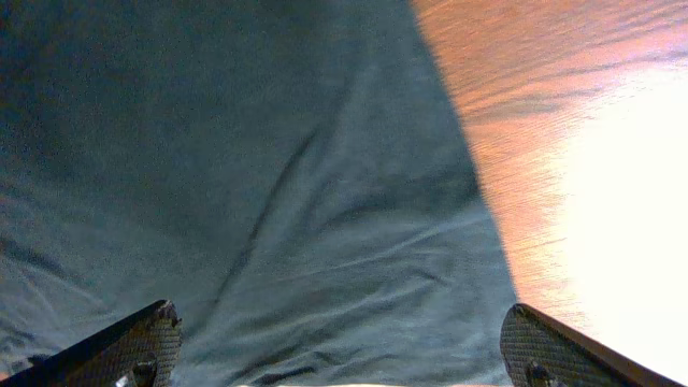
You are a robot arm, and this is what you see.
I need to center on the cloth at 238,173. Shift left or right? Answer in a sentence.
From the hand's current position, the cloth at 238,173 is to the left.
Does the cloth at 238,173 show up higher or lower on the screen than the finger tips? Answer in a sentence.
The cloth at 238,173 is higher in the shot.
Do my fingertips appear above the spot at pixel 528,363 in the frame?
Yes.
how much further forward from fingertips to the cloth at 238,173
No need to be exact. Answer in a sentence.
The axial distance from the jaws to the cloth at 238,173 is 6 in.
